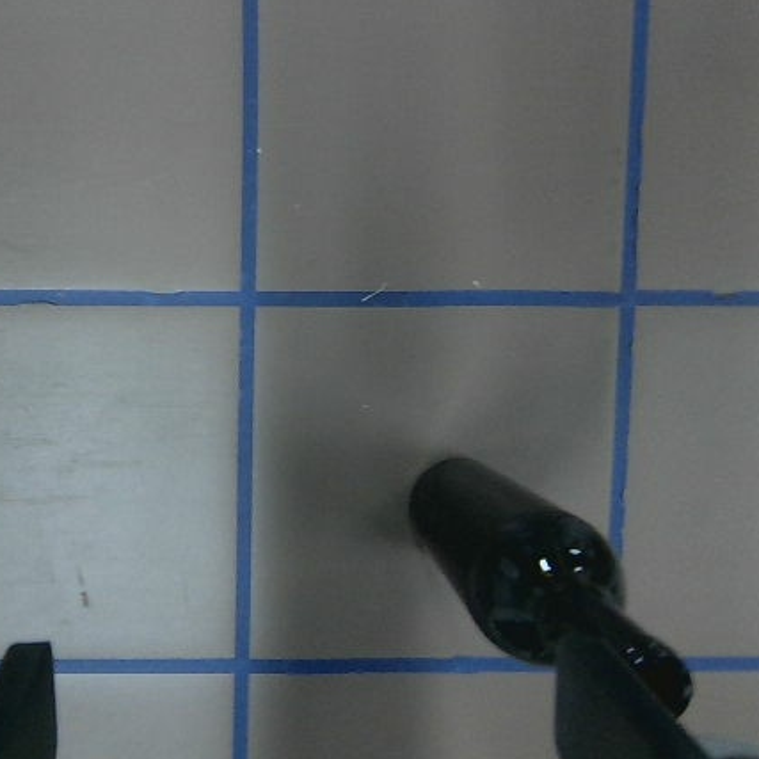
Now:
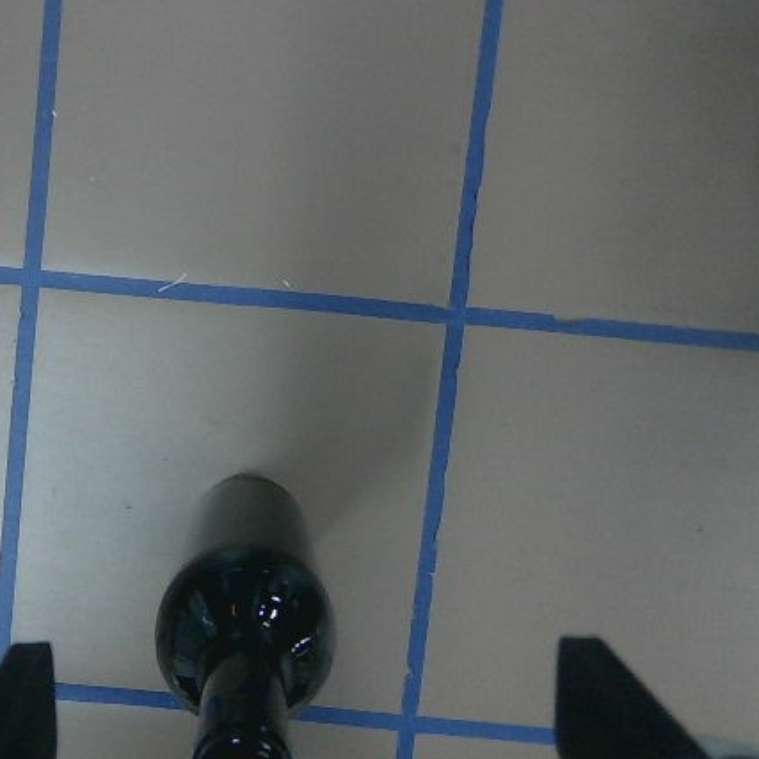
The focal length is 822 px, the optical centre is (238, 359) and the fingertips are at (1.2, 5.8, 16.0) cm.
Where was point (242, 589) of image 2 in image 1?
[543, 548]
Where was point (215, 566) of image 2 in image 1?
[508, 534]
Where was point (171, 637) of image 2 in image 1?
[487, 595]
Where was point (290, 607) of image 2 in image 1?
[588, 555]
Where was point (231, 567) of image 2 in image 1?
[523, 533]
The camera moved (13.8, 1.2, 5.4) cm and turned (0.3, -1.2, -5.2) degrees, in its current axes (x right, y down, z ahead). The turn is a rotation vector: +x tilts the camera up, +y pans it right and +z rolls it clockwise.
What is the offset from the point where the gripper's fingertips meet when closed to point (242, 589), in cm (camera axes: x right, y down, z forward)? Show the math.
In image 1: (543, 548)
Lens distortion: small
Corrected for the turn = (543, 548) rotated by (-0.3, 1.2, 5.2) degrees = (544, 582)
Parallax in x = 544 - 242 = 302 px
Pixels from centre = 544 - 238 = 306 px
Depth = (focal length · move right - pixels from centre · move ahead) / parallax = (822 · 13.8 - 306 · 5.4) / 302 = (11343.6 - 1652.4) / 302 = 9691.2 / 302 = 32.1 cm
Right of the camera = (x - centre x) · depth / focal length = (242 - 238) · 32.1 / 822 = 0.2 cm
Down from the camera = (y - centre y) · depth / focal length = (589 - 359) · 32.1 / 822 = 9.0 cm
Offset = (right, down, depth) - fingertips = (0.2, 9.0, 32.1) - (1.2, 5.8, 16.0) = (-1.0, 3.2, 16.1) cm
Would the fingertips close on that exact spot? no
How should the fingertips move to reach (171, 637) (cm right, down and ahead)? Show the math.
In image 1: (487, 595)
Lens distortion: small
Corrected for the turn = (487, 595) rotated by (-0.3, 1.2, 5.2) degrees = (483, 624)
Parallax in x = 483 - 171 = 312 px
Pixels from centre = 483 - 238 = 245 px
Depth = (focal length · move right - pixels from centre · move ahead) / parallax = (822 · 13.8 - 245 · 5.4) / 312 = (11343.6 - 1323) / 312 = 10020.6 / 312 = 32.1 cm
Right of the camera = (x - centre x) · depth / focal length = (171 - 238) · 32.1 / 822 = -2.6 cm
Down from the camera = (y - centre y) · depth / focal length = (637 - 359) · 32.1 / 822 = 10.9 cm
Offset = (right, down, depth) - fingertips = (-2.6, 10.9, 32.1) - (1.2, 5.8, 16.0) = (-3.8, 5.1, 16.1) cm
Would the fingertips close on that exact spot? no
